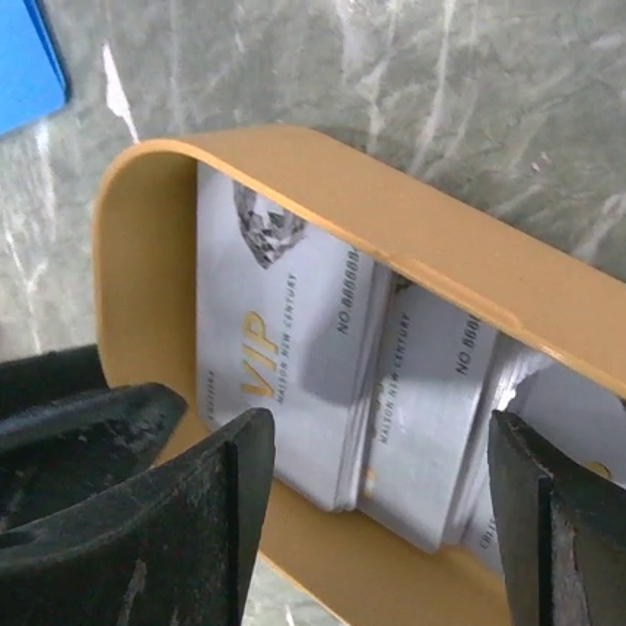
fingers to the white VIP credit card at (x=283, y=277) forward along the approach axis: 3 centimeters
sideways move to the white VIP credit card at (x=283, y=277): 2 centimeters left
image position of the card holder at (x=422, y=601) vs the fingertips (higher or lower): Lower
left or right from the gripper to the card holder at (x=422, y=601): Right
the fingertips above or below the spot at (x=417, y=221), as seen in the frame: Below
